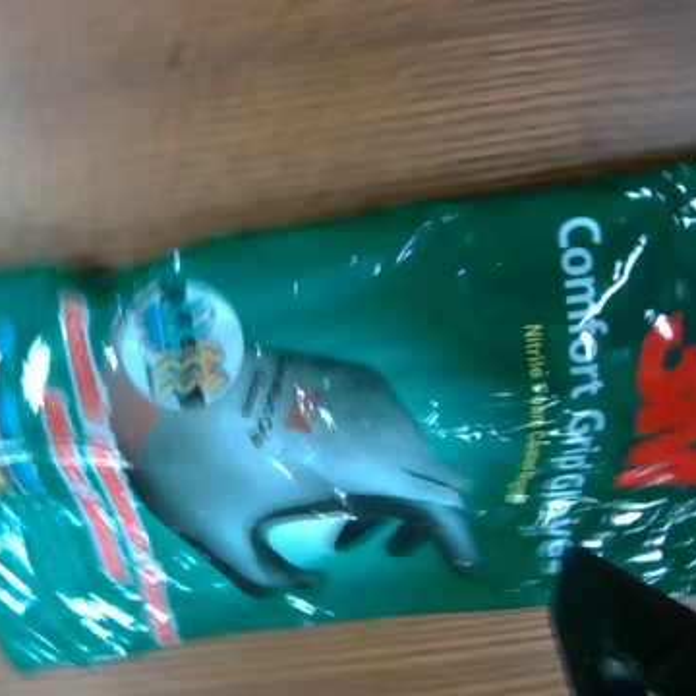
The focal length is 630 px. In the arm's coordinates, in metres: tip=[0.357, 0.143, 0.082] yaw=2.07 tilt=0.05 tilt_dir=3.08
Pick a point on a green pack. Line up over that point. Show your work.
Green pack: at (304, 426)
Spot straight below the gripper: (260, 380)
Error right in the picture: about 0.011 m
Error up in the picture: about -0.012 m
Picture right, in the arm's axes = (cos(yaw), sin(yaw)) = (cos(2.07), sin(2.07)) = (-0.479, 0.878)
Picture up, in the arm's axes = (-sin(yaw), cos(yaw)) = (-0.878, -0.479)
Move = error right * picture right + error up * picture up = 0.011 * (-0.479, 0.878) + (-0.012) * (-0.878, -0.479) = (0.005, 0.015) m
Target = tip + move = (0.357, 0.143) + (0.005, 0.015) = (0.362, 0.158) m
Distance to move = sqrt(0.005^2 + 0.015^2) = 0.016 m
Already lined up (within 0.02 m)? 0.016 < 0.02, so yes
